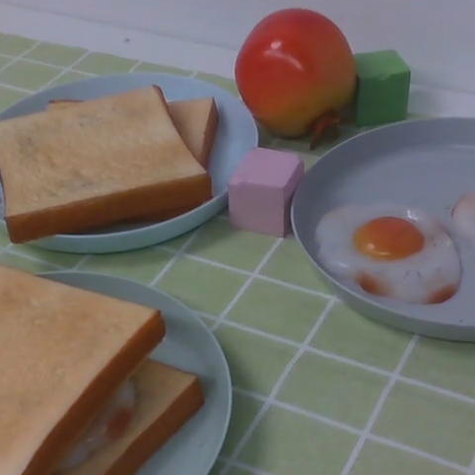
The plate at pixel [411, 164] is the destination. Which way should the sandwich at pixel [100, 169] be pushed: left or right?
right

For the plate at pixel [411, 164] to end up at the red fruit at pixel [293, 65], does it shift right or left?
left

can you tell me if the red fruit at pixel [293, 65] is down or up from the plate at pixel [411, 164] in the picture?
up

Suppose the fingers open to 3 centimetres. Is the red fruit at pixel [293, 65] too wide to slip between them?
yes

